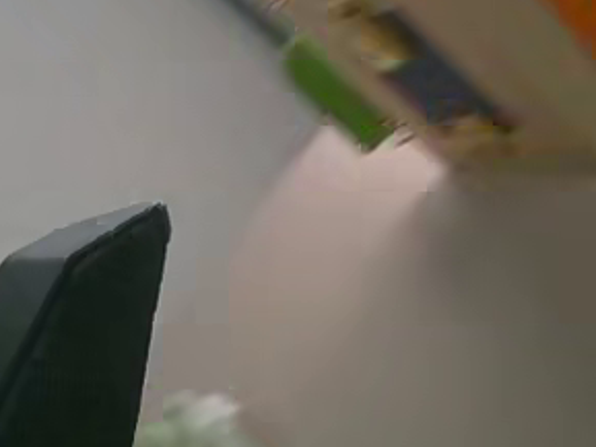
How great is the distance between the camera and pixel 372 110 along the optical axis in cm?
39.2

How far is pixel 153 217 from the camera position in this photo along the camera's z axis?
9.7 centimetres

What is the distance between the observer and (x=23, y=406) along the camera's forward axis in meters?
0.07

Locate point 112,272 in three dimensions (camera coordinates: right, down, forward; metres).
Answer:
(-0.018, 0.005, 0.084)

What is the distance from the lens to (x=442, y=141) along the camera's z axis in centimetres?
37.0

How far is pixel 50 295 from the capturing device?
72 mm

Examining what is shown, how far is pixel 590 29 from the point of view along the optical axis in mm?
289

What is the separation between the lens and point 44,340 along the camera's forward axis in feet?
0.23

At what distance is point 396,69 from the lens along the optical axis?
1.067 ft

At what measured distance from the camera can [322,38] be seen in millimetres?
338
